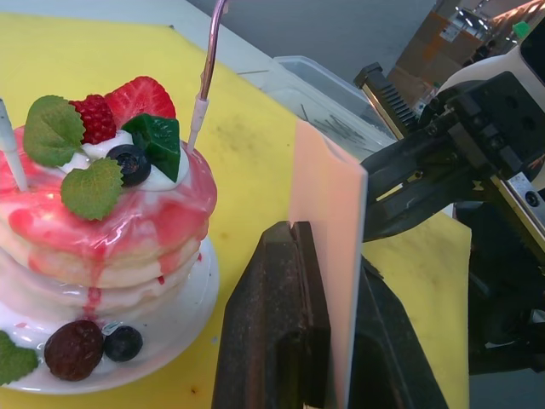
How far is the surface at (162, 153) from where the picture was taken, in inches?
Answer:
4.7 inches
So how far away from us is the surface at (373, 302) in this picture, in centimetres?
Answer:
6.3 centimetres
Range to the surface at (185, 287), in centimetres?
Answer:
16.4 centimetres
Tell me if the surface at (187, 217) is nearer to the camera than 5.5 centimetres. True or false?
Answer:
False
